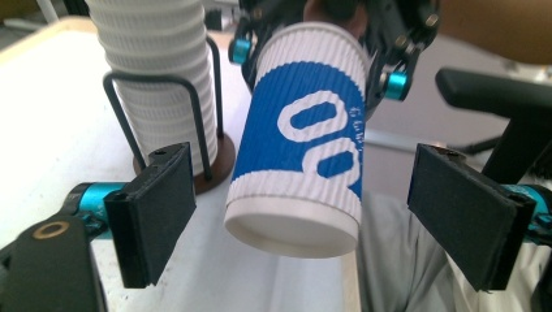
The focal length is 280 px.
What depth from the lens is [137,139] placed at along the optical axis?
25.8 cm

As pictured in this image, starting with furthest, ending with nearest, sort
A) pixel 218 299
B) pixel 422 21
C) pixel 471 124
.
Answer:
pixel 471 124 > pixel 218 299 > pixel 422 21

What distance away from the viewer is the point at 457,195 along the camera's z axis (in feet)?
0.259

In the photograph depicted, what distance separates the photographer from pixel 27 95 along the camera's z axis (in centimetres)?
38.0

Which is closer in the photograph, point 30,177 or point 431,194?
point 431,194

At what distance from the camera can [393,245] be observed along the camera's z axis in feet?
1.160

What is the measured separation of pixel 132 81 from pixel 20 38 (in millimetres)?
2281

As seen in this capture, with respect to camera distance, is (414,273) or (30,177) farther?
(414,273)

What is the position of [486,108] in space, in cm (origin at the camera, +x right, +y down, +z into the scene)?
(27.4, -6.2, 36.6)

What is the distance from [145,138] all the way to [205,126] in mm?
52

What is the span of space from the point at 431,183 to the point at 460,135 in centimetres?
158.1

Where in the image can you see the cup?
(306, 142)

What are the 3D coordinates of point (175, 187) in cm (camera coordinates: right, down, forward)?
(-3.0, 1.0, 8.4)

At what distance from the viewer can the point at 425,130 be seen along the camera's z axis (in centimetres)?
140.7

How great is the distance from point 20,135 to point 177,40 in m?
0.271

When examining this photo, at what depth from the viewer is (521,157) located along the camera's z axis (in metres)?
0.413

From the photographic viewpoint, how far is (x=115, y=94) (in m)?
0.217

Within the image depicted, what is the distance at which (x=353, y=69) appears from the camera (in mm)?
131
